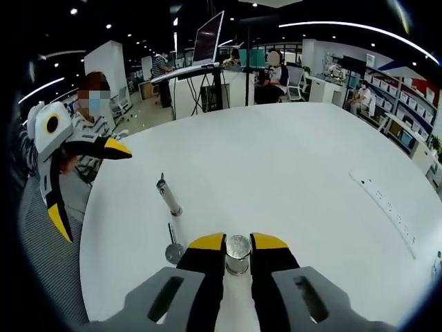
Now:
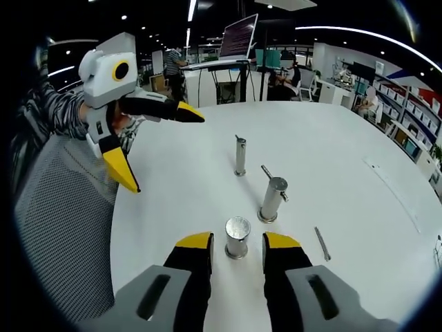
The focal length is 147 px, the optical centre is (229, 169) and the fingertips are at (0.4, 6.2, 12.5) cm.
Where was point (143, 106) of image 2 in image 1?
[81, 147]
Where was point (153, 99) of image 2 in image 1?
[85, 141]
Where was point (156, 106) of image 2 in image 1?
[89, 147]
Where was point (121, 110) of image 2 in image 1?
[66, 153]
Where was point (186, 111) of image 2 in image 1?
[112, 149]
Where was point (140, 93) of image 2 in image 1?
[77, 135]
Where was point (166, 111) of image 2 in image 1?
[98, 151]
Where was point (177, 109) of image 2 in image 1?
[105, 148]
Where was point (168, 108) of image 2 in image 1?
[99, 148]
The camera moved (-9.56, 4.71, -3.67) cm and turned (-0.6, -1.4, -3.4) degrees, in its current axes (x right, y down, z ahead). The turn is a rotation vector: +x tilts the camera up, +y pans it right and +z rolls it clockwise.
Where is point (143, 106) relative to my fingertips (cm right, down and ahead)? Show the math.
Match in image 1: (81, 147)
Lens distortion: too large to triangulate
Depth by eye ≈ 17.7 cm
Right of the camera ≈ -12.8 cm
Down from the camera ≈ -9.4 cm
From the fingertips = (right, down, depth) - fingertips = (-12.8, -9.4, 17.7) - (0.4, 6.2, 12.5) = (-13.2, -15.6, 5.2) cm
Between the fingers? no
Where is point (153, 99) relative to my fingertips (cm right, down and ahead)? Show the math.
Match in image 1: (85, 141)
Lens distortion: too large to triangulate
Depth by eye ≈ 17.9 cm
Right of the camera ≈ -11.3 cm
Down from the camera ≈ -10.3 cm
From the fingertips = (right, down, depth) - fingertips = (-11.3, -10.3, 17.9) - (0.4, 6.2, 12.5) = (-11.7, -16.5, 5.4) cm
Between the fingers? no
